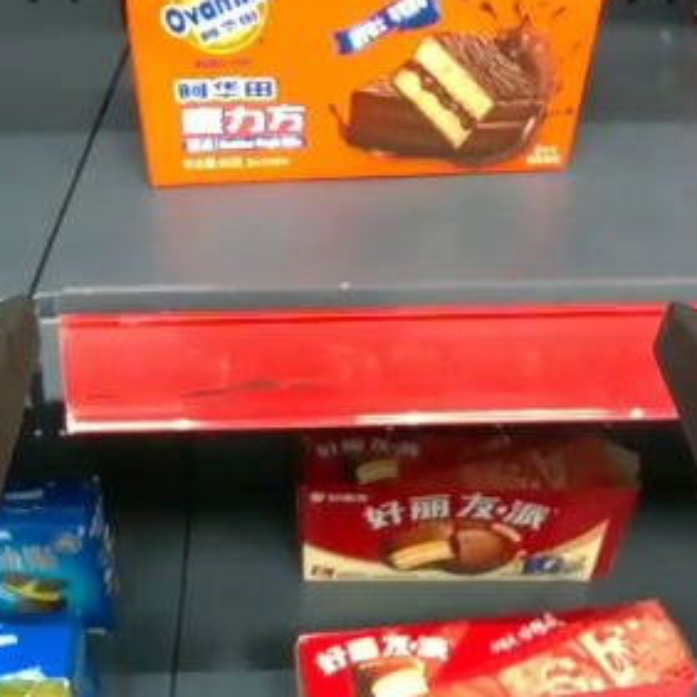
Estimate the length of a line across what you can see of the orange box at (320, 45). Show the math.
Physical size ~ 18.7 cm
Edges: (132, 45), (591, 45)
Size in the image = 591 - 132 = 459 px
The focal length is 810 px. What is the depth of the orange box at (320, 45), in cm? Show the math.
Distance = focal length * physical size / size in the image = 810 * 18.7 / 459 = 33.0 cm
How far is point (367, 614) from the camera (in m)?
0.684
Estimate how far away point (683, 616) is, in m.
0.678
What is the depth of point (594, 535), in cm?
67.6
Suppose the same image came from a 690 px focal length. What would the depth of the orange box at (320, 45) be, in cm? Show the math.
Distance = focal length * physical size / size in the image = 690 * 18.7 / 459 = 28.1 cm
